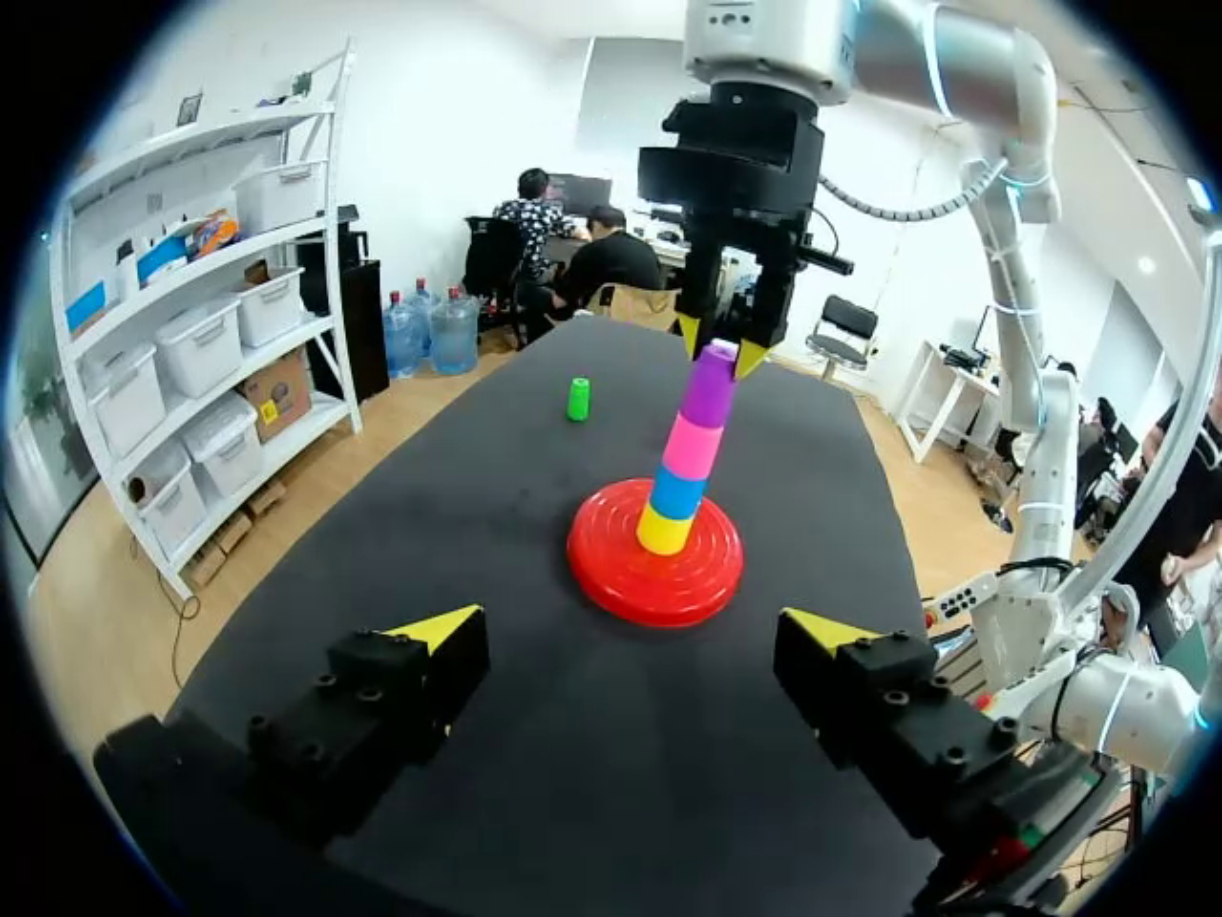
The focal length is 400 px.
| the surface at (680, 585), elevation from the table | 2 cm |
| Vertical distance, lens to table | 30 cm |
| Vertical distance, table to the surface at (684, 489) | 10 cm |
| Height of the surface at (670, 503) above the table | 8 cm |
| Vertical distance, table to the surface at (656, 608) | 2 cm |
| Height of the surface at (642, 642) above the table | 0 cm |
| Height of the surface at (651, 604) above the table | 2 cm |
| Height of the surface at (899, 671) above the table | 24 cm |
